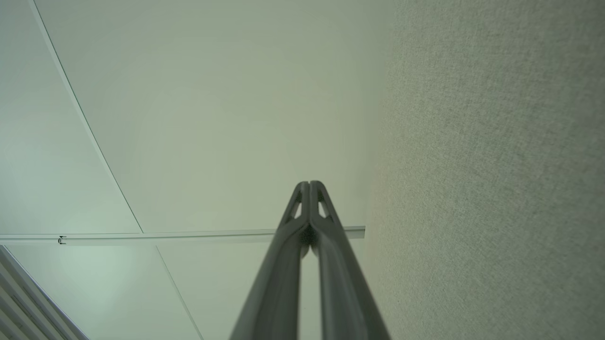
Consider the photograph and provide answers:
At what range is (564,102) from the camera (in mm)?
99

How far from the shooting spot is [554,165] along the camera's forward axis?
107 millimetres

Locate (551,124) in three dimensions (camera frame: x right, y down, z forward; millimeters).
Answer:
(118, -21, 106)

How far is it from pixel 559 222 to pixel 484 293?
0.077 meters

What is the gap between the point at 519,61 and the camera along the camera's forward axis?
4.60 inches

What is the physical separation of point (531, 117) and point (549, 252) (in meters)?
0.070

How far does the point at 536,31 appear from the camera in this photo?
0.349 feet

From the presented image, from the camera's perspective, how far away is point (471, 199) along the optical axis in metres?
0.159

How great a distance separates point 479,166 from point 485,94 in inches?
1.79

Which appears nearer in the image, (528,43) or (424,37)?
(528,43)

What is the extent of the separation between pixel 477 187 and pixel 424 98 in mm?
92

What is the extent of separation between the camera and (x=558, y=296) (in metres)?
0.111

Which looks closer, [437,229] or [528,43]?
[528,43]

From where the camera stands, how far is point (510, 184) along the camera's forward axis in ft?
0.427

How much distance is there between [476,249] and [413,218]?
0.264 feet

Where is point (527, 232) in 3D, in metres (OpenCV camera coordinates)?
(0.123, 0.035, 0.123)

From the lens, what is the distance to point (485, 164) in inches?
5.70

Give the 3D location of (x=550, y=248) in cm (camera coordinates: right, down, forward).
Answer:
(12.6, 4.0, 11.3)

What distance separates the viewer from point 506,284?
0.139 metres

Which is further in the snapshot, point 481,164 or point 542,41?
point 481,164

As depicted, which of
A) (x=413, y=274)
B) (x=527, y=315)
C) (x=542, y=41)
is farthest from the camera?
(x=413, y=274)

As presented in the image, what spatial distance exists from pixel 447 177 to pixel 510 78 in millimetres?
80

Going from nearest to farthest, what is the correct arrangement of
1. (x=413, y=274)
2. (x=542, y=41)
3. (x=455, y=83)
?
(x=542, y=41) < (x=455, y=83) < (x=413, y=274)
